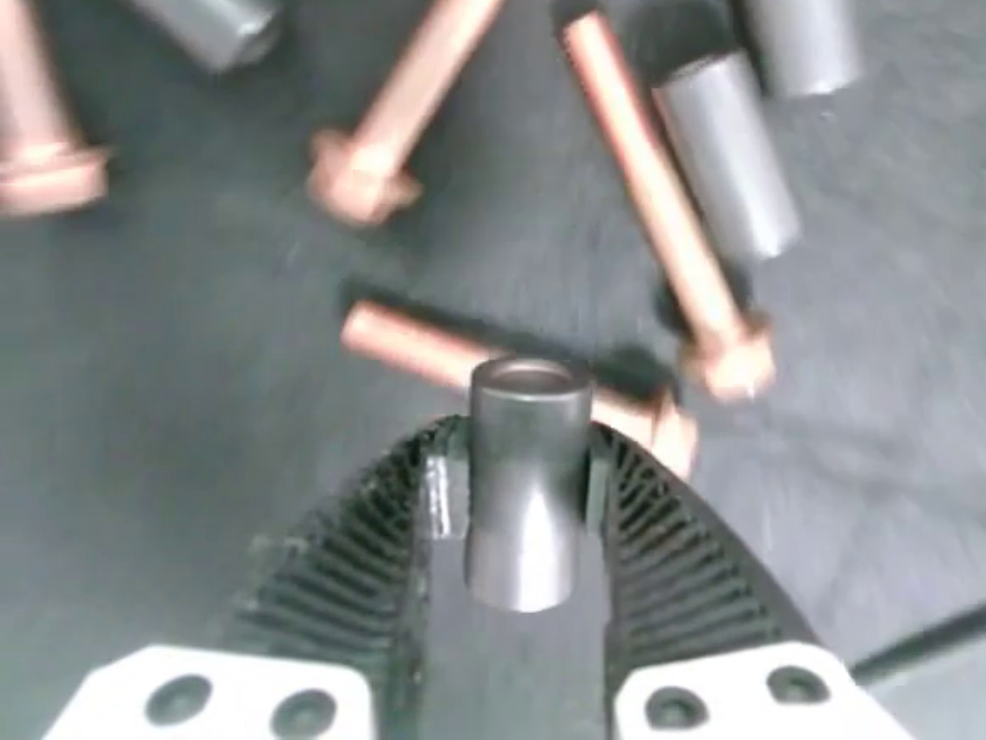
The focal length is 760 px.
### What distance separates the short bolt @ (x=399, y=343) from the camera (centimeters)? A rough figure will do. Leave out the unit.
17

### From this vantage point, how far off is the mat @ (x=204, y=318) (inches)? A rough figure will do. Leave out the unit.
7

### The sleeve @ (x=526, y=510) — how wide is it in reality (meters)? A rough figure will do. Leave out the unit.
0.02

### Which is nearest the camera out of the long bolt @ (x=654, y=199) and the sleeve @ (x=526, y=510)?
sleeve

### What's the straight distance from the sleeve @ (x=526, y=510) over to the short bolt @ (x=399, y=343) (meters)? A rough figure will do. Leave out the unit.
0.06

